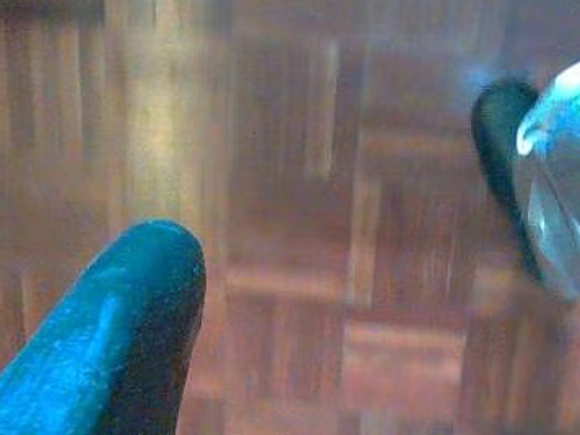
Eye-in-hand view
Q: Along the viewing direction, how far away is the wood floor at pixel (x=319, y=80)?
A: 628 mm or so.
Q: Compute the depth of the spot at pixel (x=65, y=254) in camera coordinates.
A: Depth: 702 mm.
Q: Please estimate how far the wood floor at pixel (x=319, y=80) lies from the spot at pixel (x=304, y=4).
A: Somewhere around 71 mm.
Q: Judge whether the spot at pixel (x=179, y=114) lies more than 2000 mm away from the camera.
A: No.
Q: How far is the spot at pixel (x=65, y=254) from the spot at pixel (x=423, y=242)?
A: Looks like 368 mm.
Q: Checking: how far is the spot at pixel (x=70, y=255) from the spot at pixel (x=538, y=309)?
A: roughly 485 mm
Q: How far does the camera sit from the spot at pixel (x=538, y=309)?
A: The spot at pixel (x=538, y=309) sits about 647 mm away.
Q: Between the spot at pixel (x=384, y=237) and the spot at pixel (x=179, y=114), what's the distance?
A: roughly 236 mm
